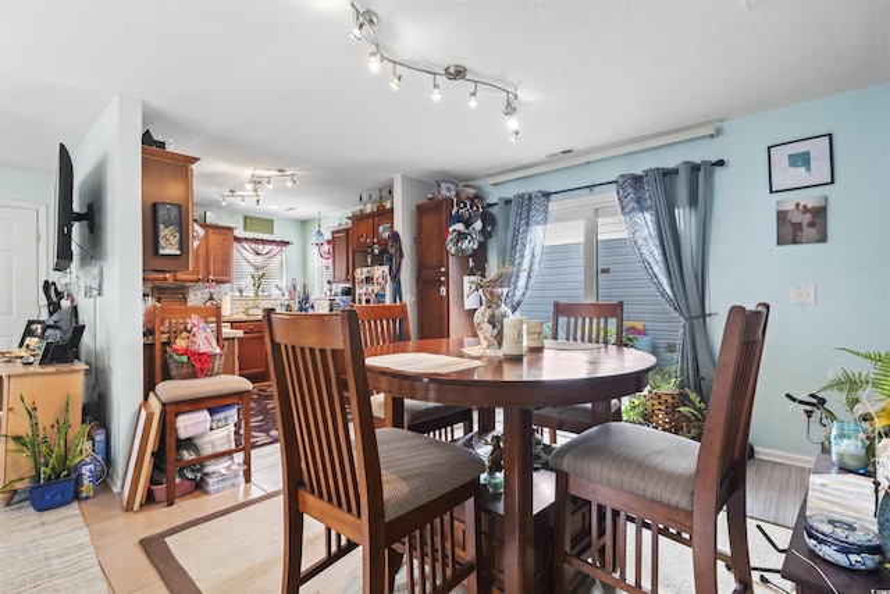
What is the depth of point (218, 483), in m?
2.52
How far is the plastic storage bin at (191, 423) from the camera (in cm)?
241.6
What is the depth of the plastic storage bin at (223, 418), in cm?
259.6
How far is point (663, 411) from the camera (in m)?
2.96
